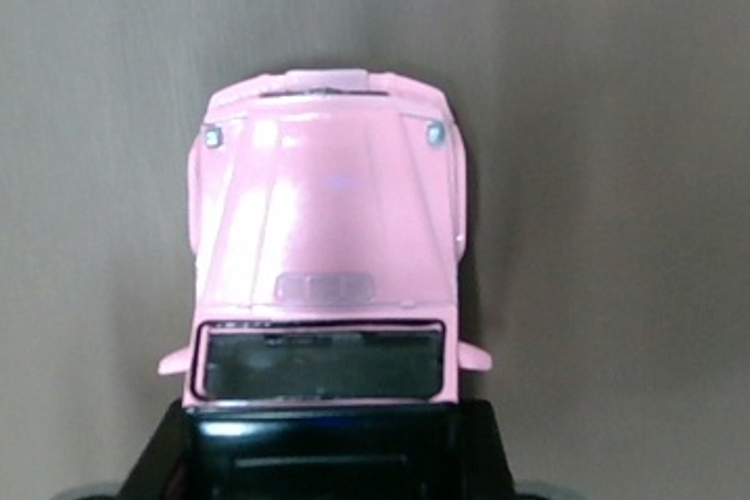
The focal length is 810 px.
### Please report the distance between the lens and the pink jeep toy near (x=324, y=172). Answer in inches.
5.4 in

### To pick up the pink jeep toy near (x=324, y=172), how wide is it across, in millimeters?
48 mm

